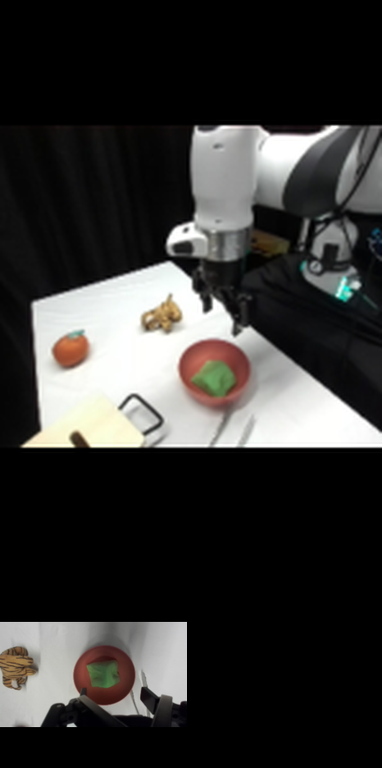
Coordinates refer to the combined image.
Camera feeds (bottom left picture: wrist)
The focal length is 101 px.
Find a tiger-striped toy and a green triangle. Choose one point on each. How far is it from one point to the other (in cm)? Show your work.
Tiger-striped toy: pixel (17, 667), depth ≈ 28.2 cm
Green triangle: pixel (103, 674), depth ≈ 30.6 cm
Offset across the image ≈ 24.3 cm
Depth offset = 30.6 - 28.2 = 2.4 cm
Distance = √(offset across the image² + depth offset²) = √(24.3² + 2.4²) = 24.4 cm
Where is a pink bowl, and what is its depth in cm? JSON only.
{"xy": [85, 662], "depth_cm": 32.2}
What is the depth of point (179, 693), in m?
0.36
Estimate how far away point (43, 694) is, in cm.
36.8
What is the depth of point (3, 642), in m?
0.33
